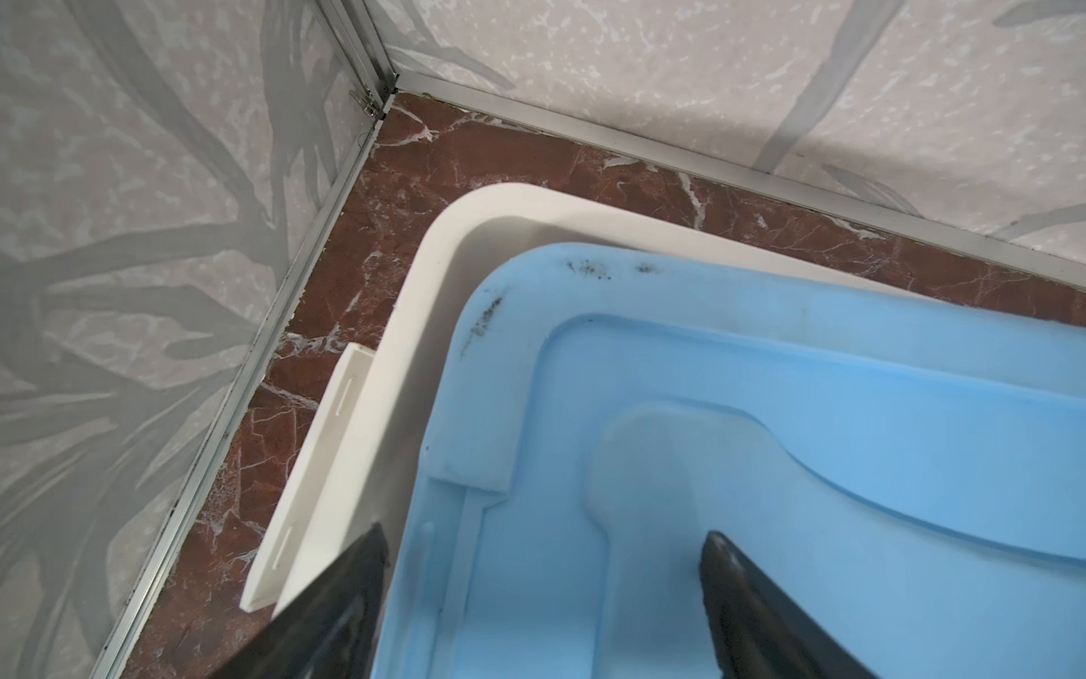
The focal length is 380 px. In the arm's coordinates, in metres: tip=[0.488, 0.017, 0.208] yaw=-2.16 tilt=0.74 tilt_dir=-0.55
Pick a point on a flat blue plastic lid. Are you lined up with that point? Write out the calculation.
Flat blue plastic lid: at (823, 470)
Spot straight below the gripper: (537, 556)
Gap right in the picture: about 0.077 m
Gap up in the picture: about 0.019 m
Picture right, in the arm's axes = (cos(yaw), sin(yaw)) = (cos(-2.16), sin(-2.16)) = (-0.556, -0.831)
Picture up, in the arm's axes = (-sin(yaw), cos(yaw)) = (0.831, -0.556)
Move = gap right * picture right + gap up * picture up = 0.077 * (-0.556, -0.831) + 0.019 * (0.831, -0.556) = (-0.027, -0.075) m
New position = tip + move = (0.488, 0.017) + (-0.027, -0.075) = (0.461, -0.058) m
Distance to move = sqrt((-0.027)^2 + (-0.075)^2) = 0.080 m
Lined up (within 0.02 m)? 0.080 >= 0.02, so no
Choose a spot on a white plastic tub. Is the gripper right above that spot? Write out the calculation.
White plastic tub: at (412, 329)
Spot straight below the gripper: (537, 556)
Gap right in the picture: about -0.045 m
Gap up in the picture: about 0.064 m
Picture right, in the arm's axes = (cos(yaw), sin(yaw)) = (cos(-2.16), sin(-2.16)) = (-0.556, -0.831)
Picture up, in the arm's axes = (-sin(yaw), cos(yaw)) = (0.831, -0.556)
Move = gap right * picture right + gap up * picture up = -0.045 * (-0.556, -0.831) + 0.064 * (0.831, -0.556) = (0.078, 0.002) m
New position = tip + move = (0.488, 0.017) + (0.078, 0.002) = (0.566, 0.019) m
Distance to move = sqrt(0.078^2 + 0.002^2) = 0.078 m
Lined up (within 0.02 m)? 0.078 >= 0.02, so no
